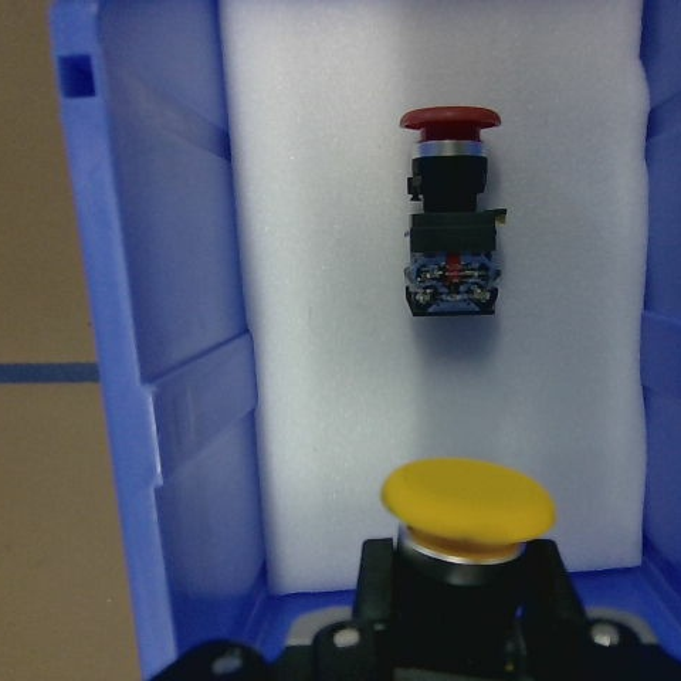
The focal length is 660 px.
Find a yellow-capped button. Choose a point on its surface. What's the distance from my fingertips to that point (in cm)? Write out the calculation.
Where the fingertips would meet: pixel (467, 579), depth ≈ 16.0 cm
Yellow-capped button: pixel (464, 507), depth ≈ 14.3 cm
Forward = object depth - fingertip depth = 14.3 - 16.0 = -1.7 cm
Right of the fingertips ≈ -0.2 cm
Down from the fingertips ≈ -2.2 cm
Distance = √(forward² + right² + down²) = √((-1.7)² + (-0.2)² + (-2.2)²) = 2.8 cm
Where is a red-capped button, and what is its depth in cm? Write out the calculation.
Pixel: (436, 121)
Edge pixels: (400, 124), (500, 124)
Size in pixels = 500 - 400 = 100 px
True size ≈ 3.8 cm
Distance = focal length · true size / size in pixels = 660 · 3.8 / 100 = 25.1 cm
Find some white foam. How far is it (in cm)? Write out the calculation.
Pixel: (371, 389)
Edge pixels: (247, 296), (643, 268)
Size in pixels = √((643 - 247)² + (296 - 268)²) = 397 px
True size ≈ 16.9 cm
Distance = focal length · true size / size in pixels = 660 · 16.9 / 397 = 28.1 cm
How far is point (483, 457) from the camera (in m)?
0.29
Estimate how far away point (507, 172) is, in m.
0.28
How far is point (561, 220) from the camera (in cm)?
27.8
